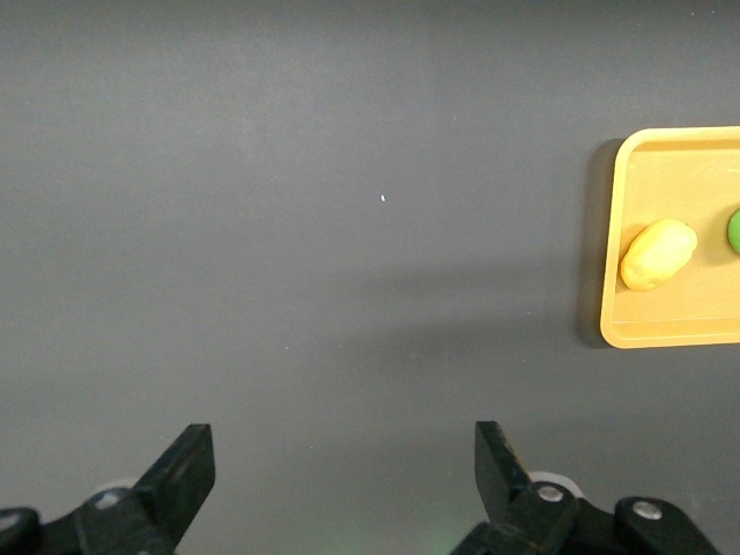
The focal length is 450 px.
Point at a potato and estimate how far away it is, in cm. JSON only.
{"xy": [657, 256], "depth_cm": 50.9}
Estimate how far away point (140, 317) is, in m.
0.55
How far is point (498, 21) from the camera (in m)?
0.49
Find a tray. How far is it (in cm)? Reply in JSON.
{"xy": [646, 325], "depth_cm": 58.2}
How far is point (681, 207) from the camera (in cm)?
54.9
